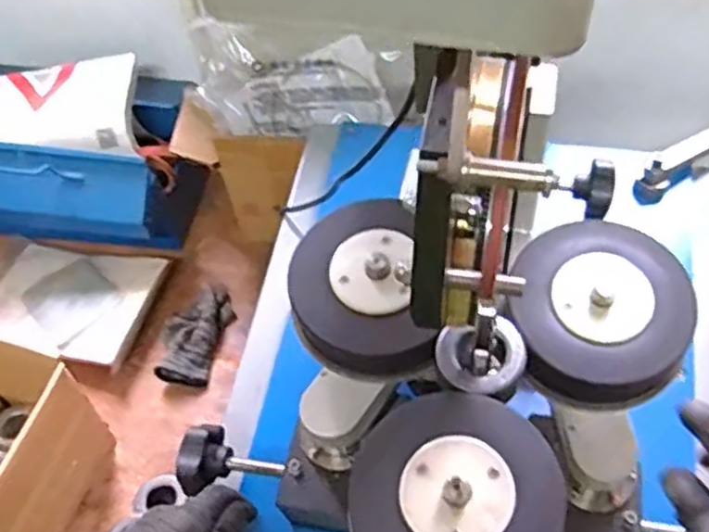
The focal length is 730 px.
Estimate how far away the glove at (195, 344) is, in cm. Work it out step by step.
Edges: (214, 287), (174, 384)
Physical size ≈ 14.8 cm
Apparent size = √((214 - 174)² + (384 - 287)²) = 105 px
Distance from the camera = focal length · physical size / apparent size = 730 · 14.8 / 105 = 102.9 cm
